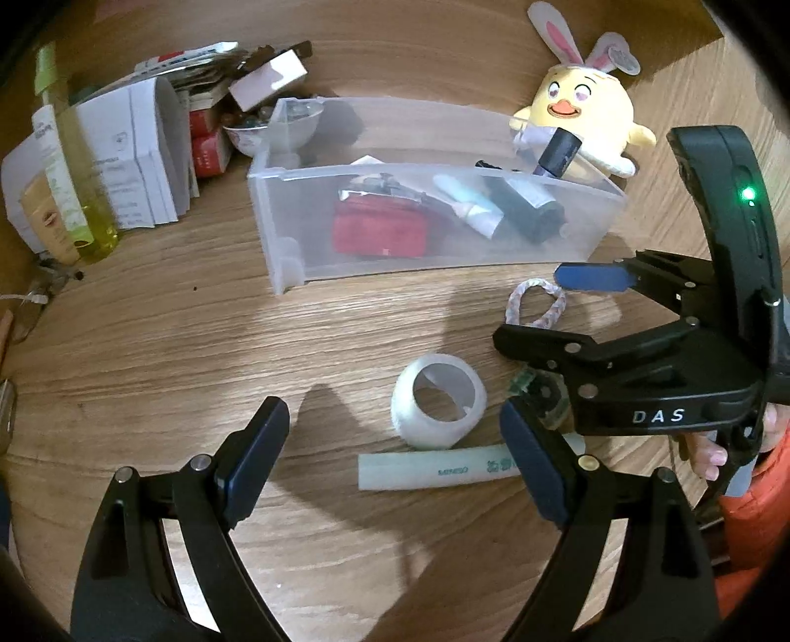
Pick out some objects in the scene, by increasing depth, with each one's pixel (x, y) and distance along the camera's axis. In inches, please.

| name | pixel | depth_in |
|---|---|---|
| white plastic strip | [410, 470] | 4.2 |
| clear plastic bin | [338, 187] | 5.0 |
| white tape roll | [450, 374] | 5.2 |
| red box | [366, 225] | 6.0 |
| red box | [202, 122] | 7.3 |
| small white box | [249, 91] | 7.9 |
| red box | [212, 153] | 8.4 |

